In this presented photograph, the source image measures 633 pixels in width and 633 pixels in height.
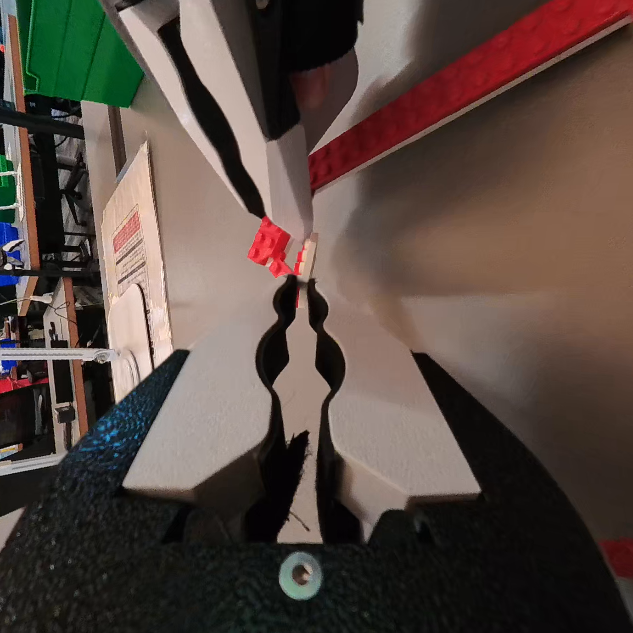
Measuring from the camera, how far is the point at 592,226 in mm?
122

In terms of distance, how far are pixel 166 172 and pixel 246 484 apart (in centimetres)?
36.5

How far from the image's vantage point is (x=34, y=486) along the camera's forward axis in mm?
2030

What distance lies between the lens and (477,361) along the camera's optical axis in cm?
14.9

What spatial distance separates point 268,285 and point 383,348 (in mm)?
160

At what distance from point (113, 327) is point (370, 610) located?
561mm

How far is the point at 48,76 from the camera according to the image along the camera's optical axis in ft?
1.167

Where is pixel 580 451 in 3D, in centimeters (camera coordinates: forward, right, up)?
(12.6, 8.6, -4.4)

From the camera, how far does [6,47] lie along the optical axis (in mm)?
1657

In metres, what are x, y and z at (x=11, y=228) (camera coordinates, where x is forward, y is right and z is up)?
(1.685, -1.460, 0.418)

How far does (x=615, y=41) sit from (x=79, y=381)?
169.5 cm

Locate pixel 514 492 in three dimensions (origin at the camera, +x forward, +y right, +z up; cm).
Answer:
(6.6, 3.4, -3.0)

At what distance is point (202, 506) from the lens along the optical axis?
0.204 ft

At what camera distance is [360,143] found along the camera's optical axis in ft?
0.522

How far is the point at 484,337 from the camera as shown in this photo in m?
0.147

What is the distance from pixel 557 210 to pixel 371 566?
0.415ft

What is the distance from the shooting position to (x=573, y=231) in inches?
4.93

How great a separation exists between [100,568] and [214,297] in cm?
26.2
